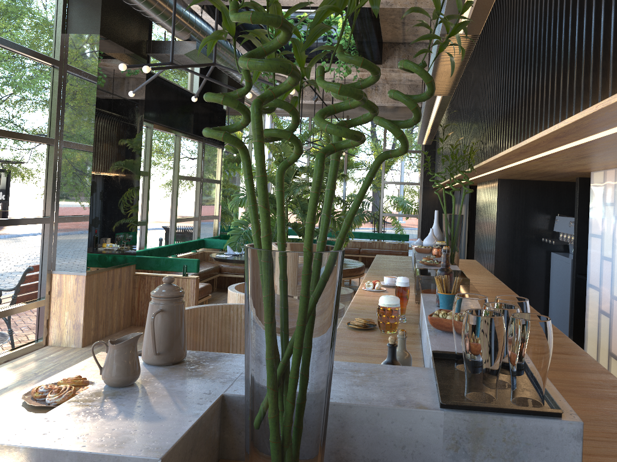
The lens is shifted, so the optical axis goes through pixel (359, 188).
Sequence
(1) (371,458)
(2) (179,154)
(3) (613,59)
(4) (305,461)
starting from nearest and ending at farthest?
(4) (305,461)
(1) (371,458)
(3) (613,59)
(2) (179,154)

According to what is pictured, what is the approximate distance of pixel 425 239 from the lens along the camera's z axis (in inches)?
198

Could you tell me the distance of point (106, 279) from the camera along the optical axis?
595cm

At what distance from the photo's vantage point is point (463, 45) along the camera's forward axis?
2166mm

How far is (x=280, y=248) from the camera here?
115 cm

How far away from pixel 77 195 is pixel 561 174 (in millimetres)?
5077

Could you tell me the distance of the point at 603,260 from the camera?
15.2ft

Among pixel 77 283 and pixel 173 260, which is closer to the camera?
pixel 77 283

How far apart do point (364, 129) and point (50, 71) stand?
8.77 metres

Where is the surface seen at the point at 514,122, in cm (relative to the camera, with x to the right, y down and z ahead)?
(103, -44, 358)

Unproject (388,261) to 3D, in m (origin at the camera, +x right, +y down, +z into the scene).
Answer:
(0.30, 0.75, 5.46)

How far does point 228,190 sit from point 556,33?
26.3 ft

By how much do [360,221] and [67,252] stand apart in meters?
8.58

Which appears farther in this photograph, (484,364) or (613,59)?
(613,59)

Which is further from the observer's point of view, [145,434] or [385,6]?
[385,6]

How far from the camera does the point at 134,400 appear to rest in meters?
1.19

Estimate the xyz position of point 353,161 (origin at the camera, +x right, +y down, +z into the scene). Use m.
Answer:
(-0.14, -0.68, 13.64)

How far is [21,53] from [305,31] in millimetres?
4910

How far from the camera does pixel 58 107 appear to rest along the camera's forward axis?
5.58m

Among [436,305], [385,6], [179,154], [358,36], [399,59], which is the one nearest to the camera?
[436,305]

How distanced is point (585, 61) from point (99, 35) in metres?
5.12

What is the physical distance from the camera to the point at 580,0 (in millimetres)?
2277

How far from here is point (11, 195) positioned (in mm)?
5056
